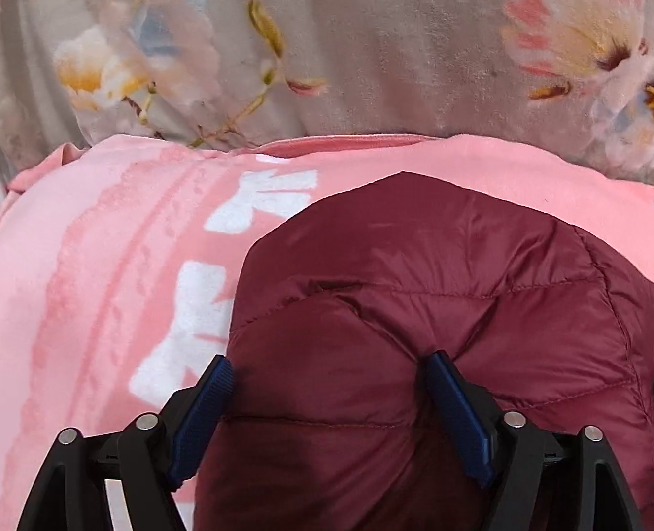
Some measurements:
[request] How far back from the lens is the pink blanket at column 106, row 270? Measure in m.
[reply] 0.213m
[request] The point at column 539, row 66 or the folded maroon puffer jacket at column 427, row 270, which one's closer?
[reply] the folded maroon puffer jacket at column 427, row 270
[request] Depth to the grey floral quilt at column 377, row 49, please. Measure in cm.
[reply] 23.0cm
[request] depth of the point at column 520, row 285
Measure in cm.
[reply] 11.1cm
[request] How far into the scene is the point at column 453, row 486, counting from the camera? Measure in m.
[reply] 0.071m
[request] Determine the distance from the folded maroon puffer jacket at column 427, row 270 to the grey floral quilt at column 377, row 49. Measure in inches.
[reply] 9.2in
